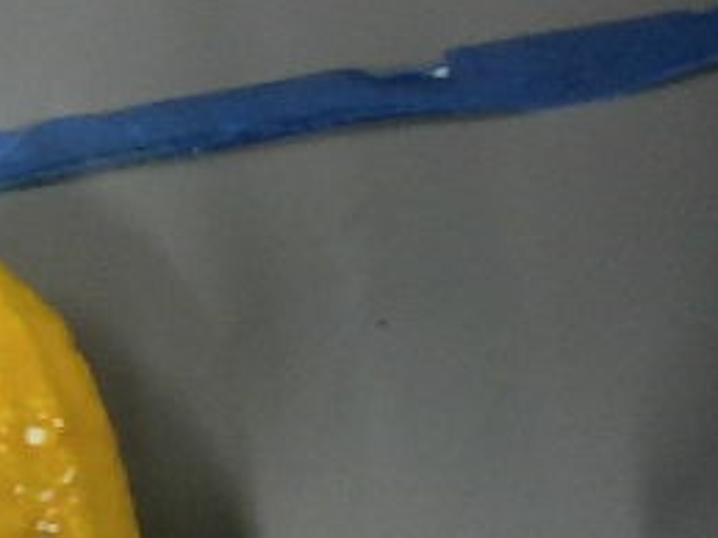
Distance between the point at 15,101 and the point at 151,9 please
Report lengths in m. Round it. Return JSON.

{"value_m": 0.02}

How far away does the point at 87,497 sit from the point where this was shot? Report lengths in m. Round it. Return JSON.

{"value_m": 0.15}

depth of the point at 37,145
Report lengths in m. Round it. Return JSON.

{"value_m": 0.17}

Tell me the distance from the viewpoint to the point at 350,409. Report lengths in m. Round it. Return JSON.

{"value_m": 0.18}

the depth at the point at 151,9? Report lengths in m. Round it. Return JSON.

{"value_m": 0.17}

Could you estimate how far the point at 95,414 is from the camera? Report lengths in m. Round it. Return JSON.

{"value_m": 0.15}

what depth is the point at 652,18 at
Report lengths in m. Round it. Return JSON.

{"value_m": 0.18}

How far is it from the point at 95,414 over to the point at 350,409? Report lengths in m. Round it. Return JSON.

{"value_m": 0.04}

